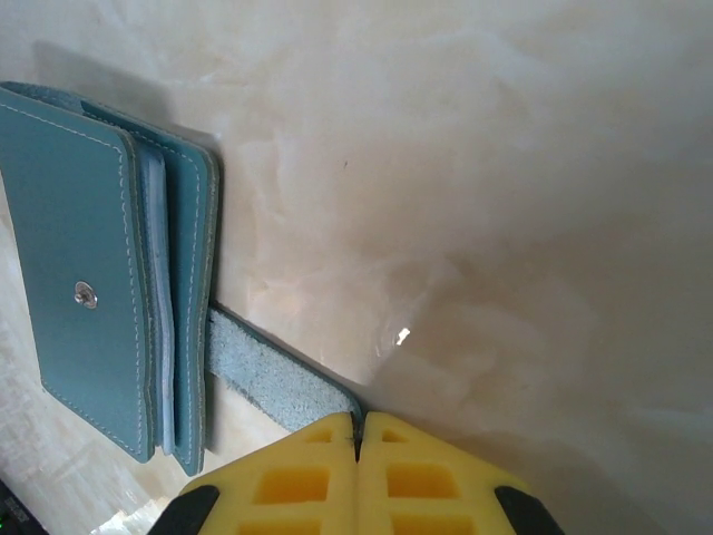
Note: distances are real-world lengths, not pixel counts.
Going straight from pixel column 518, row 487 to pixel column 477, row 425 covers 1.7 cm.
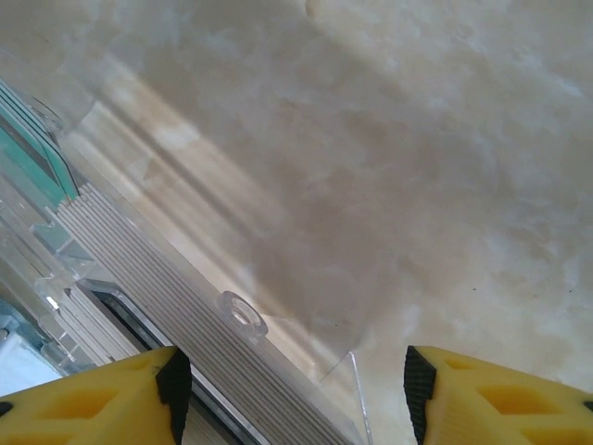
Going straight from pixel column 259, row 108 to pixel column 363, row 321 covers 12.5 cm.
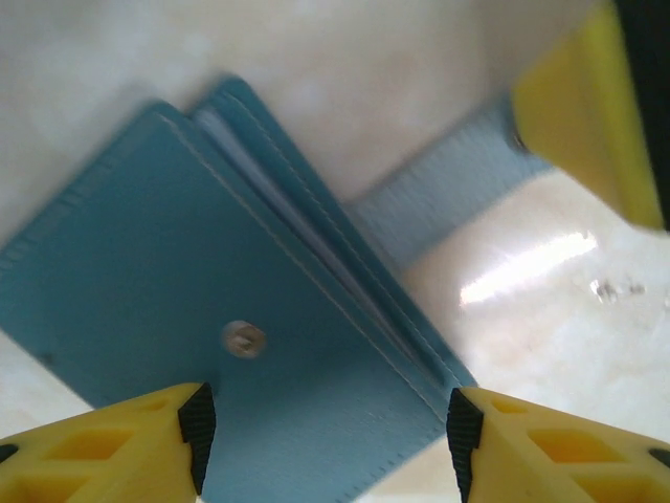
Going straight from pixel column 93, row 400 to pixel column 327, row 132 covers 8.7 cm.
